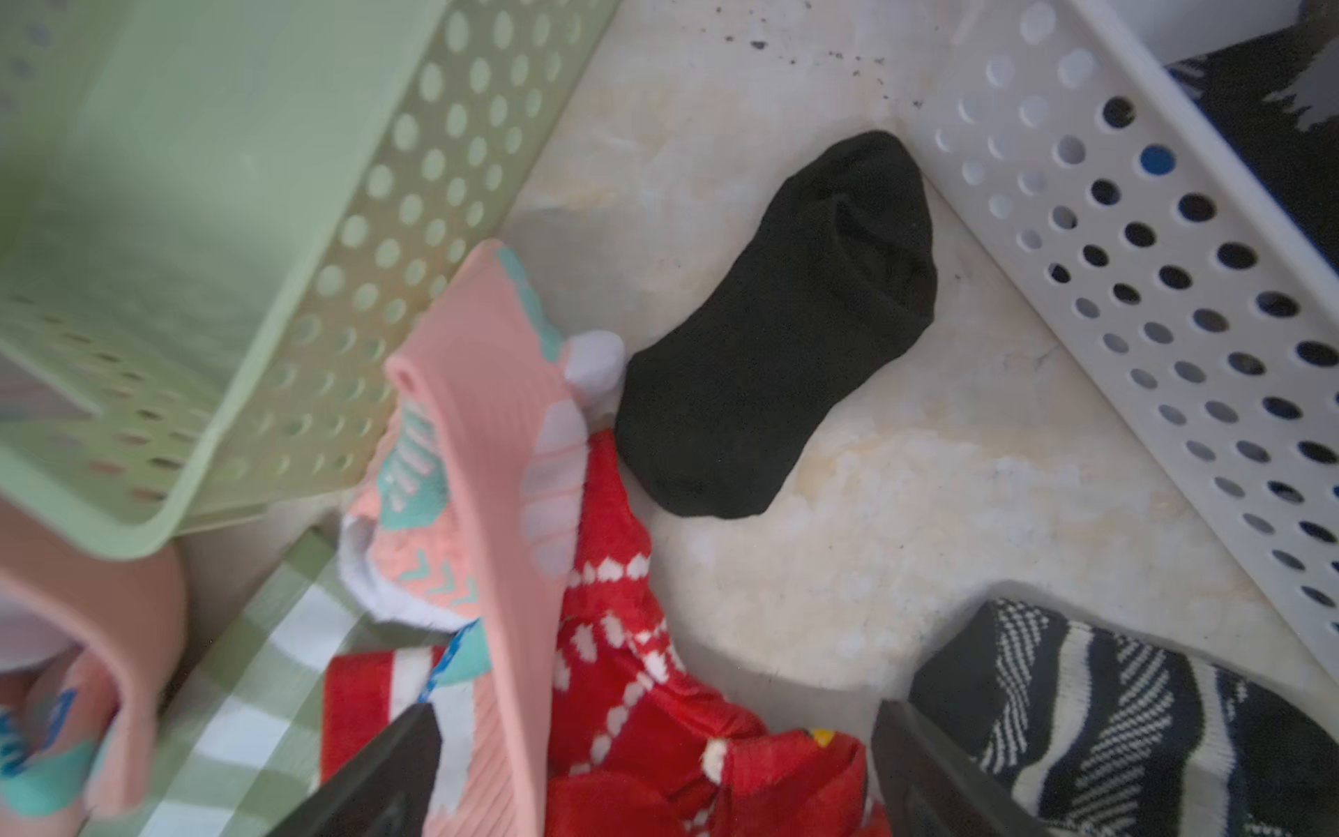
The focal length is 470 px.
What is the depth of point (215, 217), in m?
0.204
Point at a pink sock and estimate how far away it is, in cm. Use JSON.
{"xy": [492, 406], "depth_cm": 13.1}
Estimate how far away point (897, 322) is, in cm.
17.7
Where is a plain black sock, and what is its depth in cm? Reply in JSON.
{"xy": [782, 326], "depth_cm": 18.2}
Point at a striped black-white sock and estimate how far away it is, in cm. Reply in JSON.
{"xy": [1086, 711], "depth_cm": 17.5}
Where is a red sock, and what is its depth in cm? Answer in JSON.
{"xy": [623, 653], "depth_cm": 18.8}
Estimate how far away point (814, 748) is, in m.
0.176
